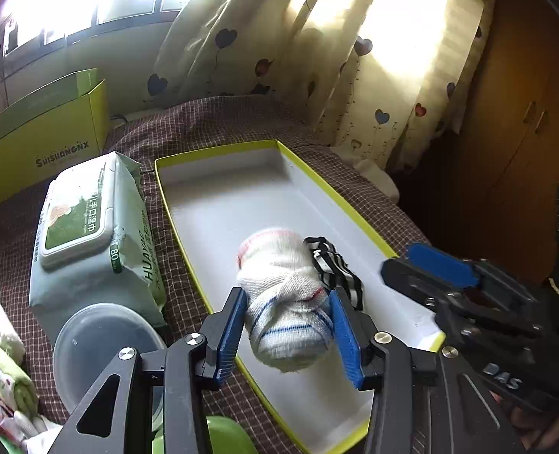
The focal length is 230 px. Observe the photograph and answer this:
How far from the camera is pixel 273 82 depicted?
0.493 metres

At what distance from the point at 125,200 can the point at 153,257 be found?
4.8cm

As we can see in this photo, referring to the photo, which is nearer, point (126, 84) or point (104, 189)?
point (104, 189)

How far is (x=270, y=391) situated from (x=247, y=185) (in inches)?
8.18

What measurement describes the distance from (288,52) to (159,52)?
0.932ft

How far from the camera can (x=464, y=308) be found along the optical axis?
0.257 ft

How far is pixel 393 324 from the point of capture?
177 mm

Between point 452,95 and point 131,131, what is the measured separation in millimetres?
907

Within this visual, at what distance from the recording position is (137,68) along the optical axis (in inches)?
13.19

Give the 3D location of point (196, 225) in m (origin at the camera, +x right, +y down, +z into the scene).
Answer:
(-0.078, -0.002, 0.209)

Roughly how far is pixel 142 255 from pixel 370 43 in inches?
29.14

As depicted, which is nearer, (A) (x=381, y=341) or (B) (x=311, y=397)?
(A) (x=381, y=341)

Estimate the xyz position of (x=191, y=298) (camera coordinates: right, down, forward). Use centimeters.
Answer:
(-6.7, 5.4, 16.2)

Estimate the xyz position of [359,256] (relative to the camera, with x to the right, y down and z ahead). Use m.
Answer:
(0.080, 0.029, 0.223)

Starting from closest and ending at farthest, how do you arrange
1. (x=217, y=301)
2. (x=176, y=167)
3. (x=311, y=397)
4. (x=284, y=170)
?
(x=311, y=397)
(x=217, y=301)
(x=176, y=167)
(x=284, y=170)

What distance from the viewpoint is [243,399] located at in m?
0.121

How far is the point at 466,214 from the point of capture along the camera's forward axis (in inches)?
27.03

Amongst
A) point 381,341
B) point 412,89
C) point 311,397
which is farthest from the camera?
point 412,89

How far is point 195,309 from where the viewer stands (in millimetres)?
157

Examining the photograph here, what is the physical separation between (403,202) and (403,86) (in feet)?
1.732

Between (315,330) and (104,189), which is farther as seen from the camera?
(104,189)

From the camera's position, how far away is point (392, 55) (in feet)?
1.603

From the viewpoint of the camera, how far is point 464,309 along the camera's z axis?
0.256 feet
